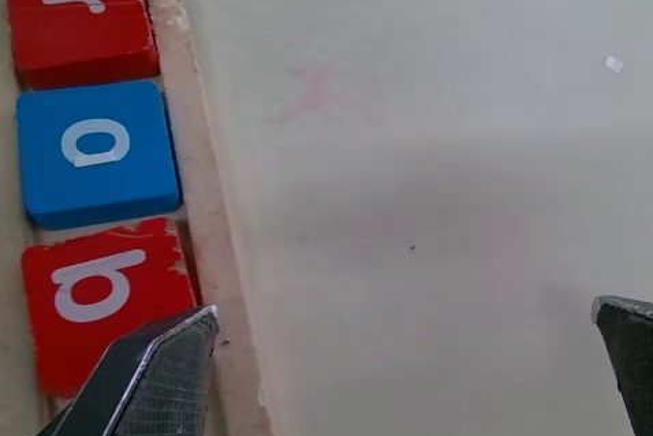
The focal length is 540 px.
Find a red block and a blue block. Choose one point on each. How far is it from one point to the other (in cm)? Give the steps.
Red block: at (99, 286), depth: about 10.6 cm
Blue block: at (96, 153), depth: about 11.7 cm
Difference across the image: about 2.9 cm
Depth difference = 11.7 - 10.6 = 1.1 cm
Total distance = sqrt(difference across the image^2 + depth difference^2) = sqrt(2.9^2 + 1.1^2) = 3.1 cm
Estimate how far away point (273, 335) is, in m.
0.120
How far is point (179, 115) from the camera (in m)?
0.129
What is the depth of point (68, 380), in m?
0.099
